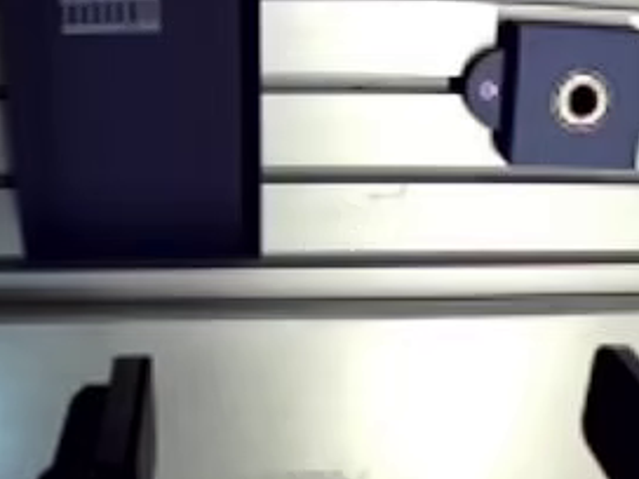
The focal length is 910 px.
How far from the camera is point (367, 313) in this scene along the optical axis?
1.674 feet

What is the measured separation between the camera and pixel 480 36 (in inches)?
18.16

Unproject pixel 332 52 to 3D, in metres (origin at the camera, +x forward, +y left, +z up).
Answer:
(0.459, -0.007, 0.096)

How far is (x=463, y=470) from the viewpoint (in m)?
0.558

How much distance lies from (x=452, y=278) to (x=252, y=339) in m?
0.119

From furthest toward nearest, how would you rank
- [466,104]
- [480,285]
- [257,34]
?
[480,285] > [466,104] > [257,34]

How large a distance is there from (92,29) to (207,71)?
2.45 inches

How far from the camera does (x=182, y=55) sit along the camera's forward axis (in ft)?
1.464

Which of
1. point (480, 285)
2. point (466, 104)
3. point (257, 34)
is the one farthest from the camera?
point (480, 285)

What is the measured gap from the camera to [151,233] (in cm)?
47.7

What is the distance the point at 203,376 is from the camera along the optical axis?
0.513 metres

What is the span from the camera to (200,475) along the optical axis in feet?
1.791

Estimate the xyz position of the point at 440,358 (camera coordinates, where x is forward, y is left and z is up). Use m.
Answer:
(0.523, -0.071, -0.069)

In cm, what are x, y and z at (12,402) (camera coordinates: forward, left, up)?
(50.8, 18.1, -9.7)

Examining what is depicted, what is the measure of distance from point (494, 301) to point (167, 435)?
20.9 cm

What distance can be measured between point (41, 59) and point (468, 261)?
26.1 cm

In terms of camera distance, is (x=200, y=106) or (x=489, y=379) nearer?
(x=200, y=106)

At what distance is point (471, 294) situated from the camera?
0.520 m

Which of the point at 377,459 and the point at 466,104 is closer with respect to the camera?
the point at 466,104

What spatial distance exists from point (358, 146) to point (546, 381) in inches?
7.40

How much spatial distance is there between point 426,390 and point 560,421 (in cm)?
9.3

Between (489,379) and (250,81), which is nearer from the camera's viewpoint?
(250,81)

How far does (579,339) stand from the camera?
1.725 feet
